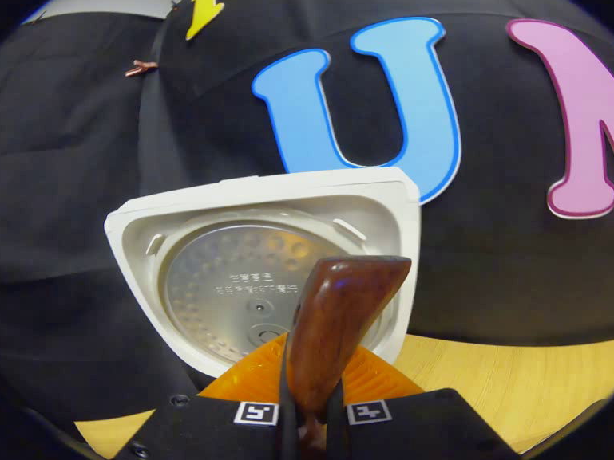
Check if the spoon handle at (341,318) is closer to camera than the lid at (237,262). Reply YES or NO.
YES.
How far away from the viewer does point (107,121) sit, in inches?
~21.0 inches.
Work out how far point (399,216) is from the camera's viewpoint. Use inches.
~5.9 inches.
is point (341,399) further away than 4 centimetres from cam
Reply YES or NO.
YES.
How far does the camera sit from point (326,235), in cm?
~15.8 centimetres.
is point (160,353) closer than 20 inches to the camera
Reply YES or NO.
NO.
